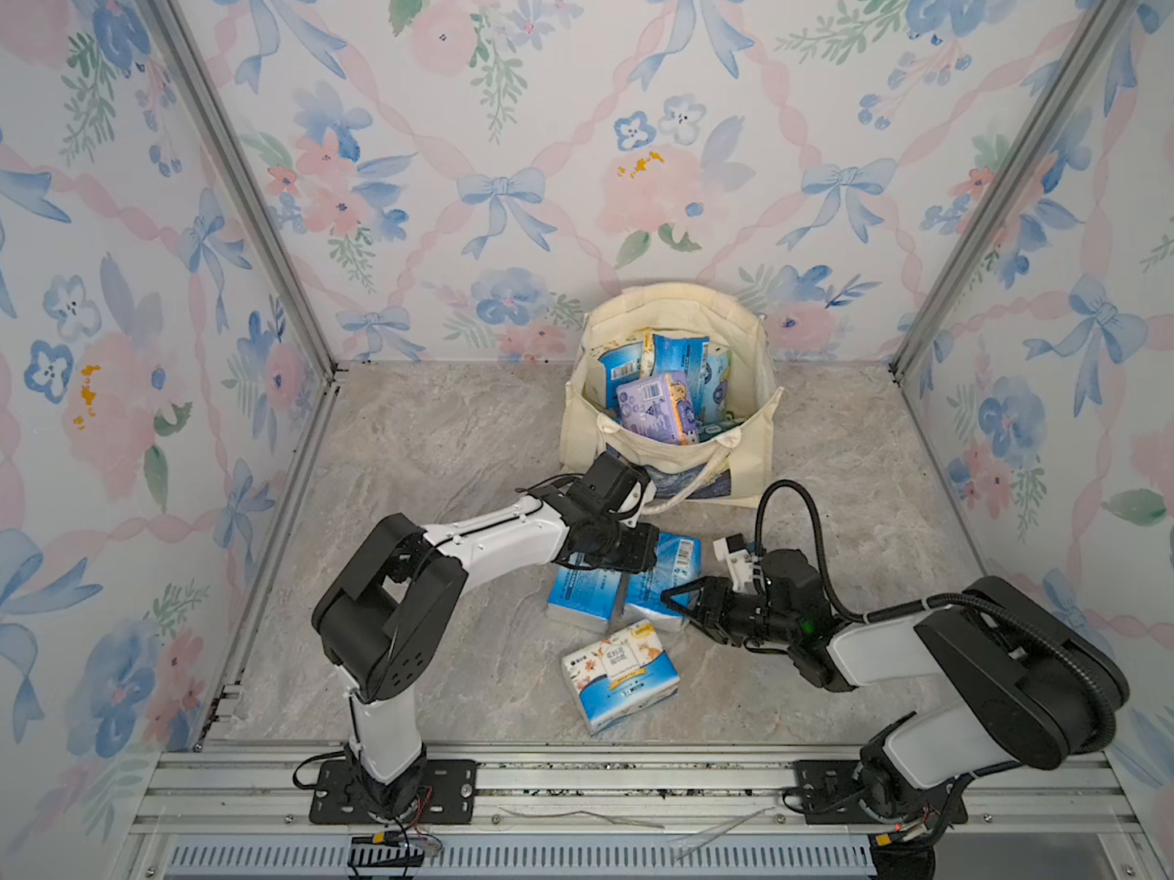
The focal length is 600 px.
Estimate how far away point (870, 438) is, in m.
1.129
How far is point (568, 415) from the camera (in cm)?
89.4
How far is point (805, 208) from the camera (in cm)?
100.9
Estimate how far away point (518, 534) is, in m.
0.603
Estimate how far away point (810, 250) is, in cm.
106.6
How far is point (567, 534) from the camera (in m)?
0.657
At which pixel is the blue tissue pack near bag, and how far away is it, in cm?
(622, 365), 95.4 cm
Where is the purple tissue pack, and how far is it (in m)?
(666, 406), 0.852 m
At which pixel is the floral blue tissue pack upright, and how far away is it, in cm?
(715, 361), 96.6 cm
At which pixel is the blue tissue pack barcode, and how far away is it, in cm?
(669, 354), 90.4 cm
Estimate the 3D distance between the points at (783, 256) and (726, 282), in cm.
10.9
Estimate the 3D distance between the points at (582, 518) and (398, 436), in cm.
57.0
